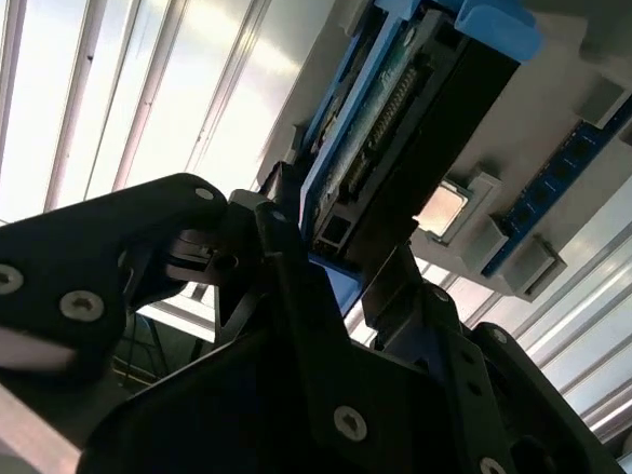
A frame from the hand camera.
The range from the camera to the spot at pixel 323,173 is 145 mm.
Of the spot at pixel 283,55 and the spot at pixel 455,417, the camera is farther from the spot at pixel 283,55.
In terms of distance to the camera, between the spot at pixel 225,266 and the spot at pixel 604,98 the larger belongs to the spot at pixel 604,98.
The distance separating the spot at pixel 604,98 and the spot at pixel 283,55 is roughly 175 mm.
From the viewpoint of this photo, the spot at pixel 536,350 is 354 mm away.
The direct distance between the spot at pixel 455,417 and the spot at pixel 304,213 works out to 76 mm.
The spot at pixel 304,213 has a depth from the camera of 134 mm.
